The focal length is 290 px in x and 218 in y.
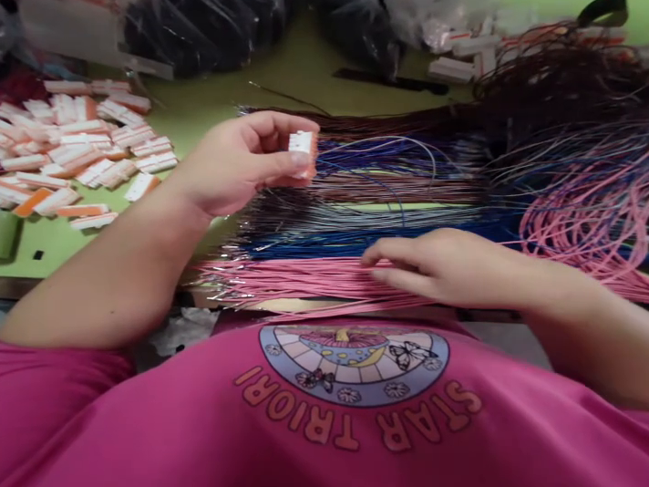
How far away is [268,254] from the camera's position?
0.290 m

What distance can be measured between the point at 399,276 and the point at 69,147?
373mm

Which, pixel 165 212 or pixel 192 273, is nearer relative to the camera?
pixel 165 212

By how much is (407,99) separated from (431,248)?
0.310 metres

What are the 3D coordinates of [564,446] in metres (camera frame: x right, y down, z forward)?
(0.116, 0.131, 0.146)

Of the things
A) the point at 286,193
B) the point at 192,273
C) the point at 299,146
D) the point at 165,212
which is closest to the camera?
the point at 165,212

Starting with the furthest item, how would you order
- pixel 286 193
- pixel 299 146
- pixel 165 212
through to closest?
pixel 286 193 → pixel 299 146 → pixel 165 212

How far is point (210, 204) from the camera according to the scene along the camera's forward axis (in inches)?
8.23

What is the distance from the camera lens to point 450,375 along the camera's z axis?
17.8 cm

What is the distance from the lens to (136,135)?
309 mm

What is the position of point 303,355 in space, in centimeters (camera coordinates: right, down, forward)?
(-1.5, 10.1, 19.1)

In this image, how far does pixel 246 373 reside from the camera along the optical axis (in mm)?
174

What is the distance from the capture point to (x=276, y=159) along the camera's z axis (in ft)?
0.686

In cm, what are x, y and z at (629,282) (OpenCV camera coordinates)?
(32.0, 5.6, 33.0)

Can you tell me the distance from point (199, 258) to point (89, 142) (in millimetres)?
206

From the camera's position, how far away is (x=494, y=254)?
7.77 inches

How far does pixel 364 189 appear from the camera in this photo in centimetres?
33.6

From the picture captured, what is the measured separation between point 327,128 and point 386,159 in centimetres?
8.7

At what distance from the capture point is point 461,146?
1.126 feet

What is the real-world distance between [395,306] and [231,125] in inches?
10.27

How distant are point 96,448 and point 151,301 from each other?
12.8 centimetres

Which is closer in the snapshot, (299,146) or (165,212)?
(165,212)
